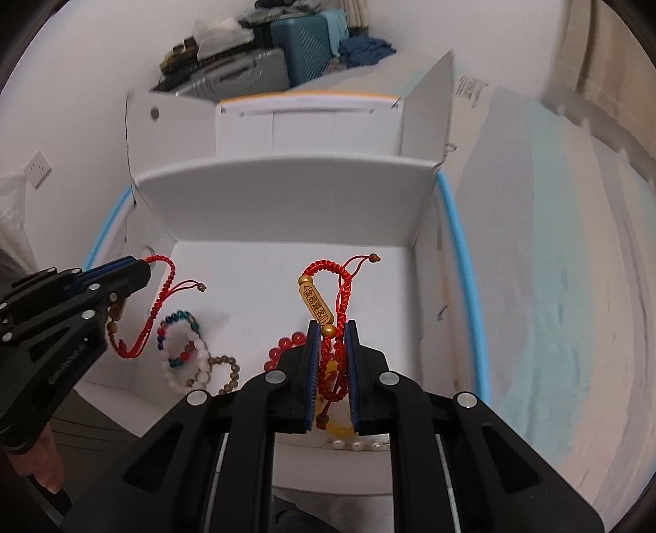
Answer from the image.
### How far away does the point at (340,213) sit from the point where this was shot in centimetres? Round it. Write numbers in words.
Twenty-five centimetres.

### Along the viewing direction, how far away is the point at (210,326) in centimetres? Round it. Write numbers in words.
Twenty-five centimetres.

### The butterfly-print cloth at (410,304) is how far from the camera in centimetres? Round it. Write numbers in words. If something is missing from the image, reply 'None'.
None

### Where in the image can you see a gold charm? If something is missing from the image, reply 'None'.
(316,306)

